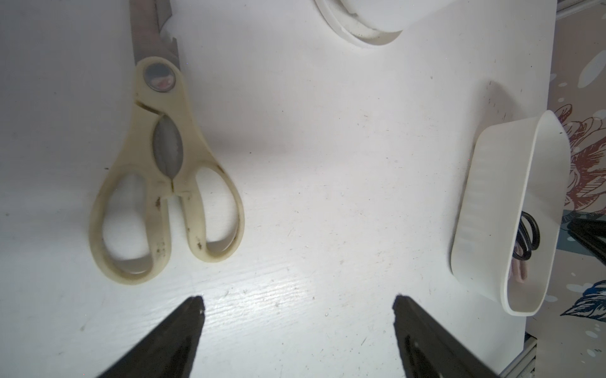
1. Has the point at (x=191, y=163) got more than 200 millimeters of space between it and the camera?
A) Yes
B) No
B) No
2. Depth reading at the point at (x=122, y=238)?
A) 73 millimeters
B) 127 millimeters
B) 127 millimeters
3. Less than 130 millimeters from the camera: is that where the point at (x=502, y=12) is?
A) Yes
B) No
B) No
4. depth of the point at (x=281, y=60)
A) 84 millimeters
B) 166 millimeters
B) 166 millimeters
